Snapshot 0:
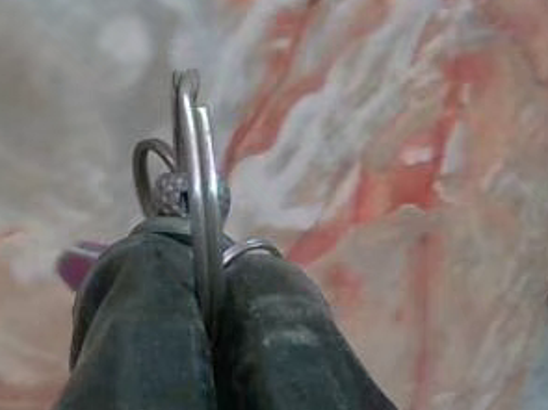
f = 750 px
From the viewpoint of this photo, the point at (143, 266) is 8 centimeters away.
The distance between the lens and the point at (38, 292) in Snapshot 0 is 34 centimeters.
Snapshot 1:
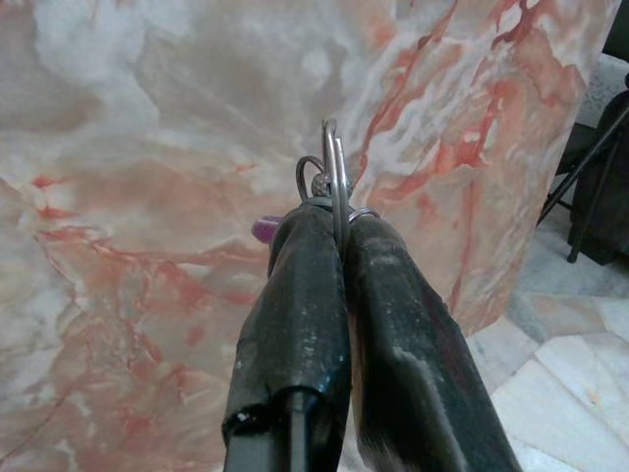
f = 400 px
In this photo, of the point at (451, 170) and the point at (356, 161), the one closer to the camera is the point at (356, 161).
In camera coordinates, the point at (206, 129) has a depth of 29 centimeters.
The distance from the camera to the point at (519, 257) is 67 centimeters.
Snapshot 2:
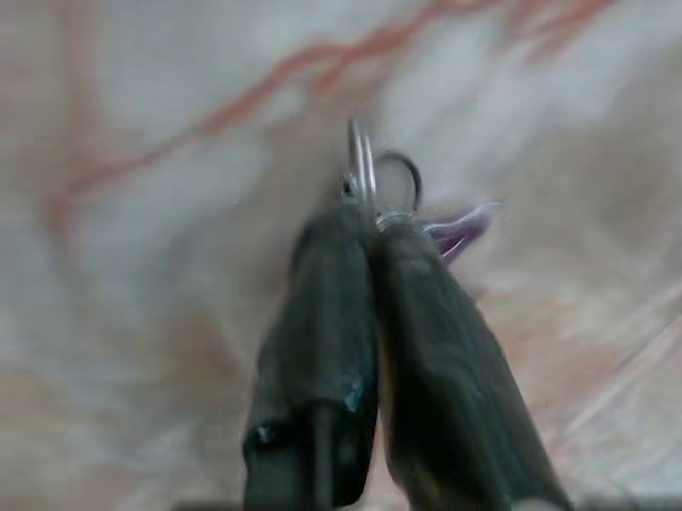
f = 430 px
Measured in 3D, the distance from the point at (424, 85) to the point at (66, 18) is 7 centimeters.
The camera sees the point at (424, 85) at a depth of 10 centimeters.
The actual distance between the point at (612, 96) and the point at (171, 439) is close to 17 centimeters.
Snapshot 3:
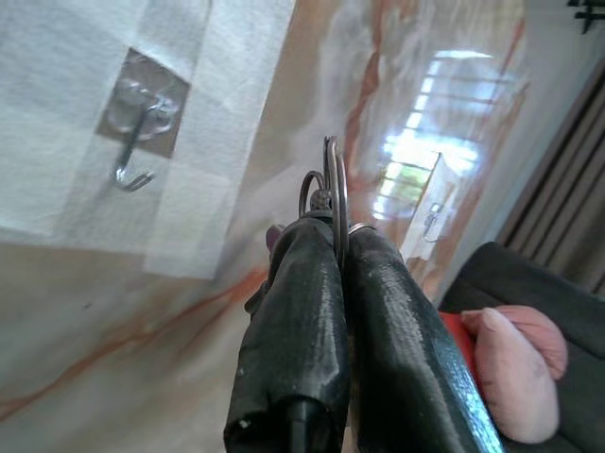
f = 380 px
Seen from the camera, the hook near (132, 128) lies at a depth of 10 centimeters.
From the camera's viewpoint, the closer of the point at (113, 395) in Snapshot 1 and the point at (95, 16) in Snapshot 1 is the point at (95, 16) in Snapshot 1.
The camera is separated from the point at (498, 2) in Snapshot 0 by 47 centimeters.
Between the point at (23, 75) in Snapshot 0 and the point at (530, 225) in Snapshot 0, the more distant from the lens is the point at (530, 225) in Snapshot 0.
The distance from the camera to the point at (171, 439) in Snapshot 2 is 14 centimeters.
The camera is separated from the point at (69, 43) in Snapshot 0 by 30 centimeters.
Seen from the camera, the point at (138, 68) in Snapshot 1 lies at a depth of 25 centimeters.
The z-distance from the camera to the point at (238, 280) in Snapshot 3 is 17 centimeters.
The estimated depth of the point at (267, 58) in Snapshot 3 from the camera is 13 centimeters.
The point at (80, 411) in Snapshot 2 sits 12 centimeters from the camera.
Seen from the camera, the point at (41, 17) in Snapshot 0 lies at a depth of 29 centimeters.
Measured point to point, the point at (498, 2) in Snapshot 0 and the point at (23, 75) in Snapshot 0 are 30 centimeters apart.
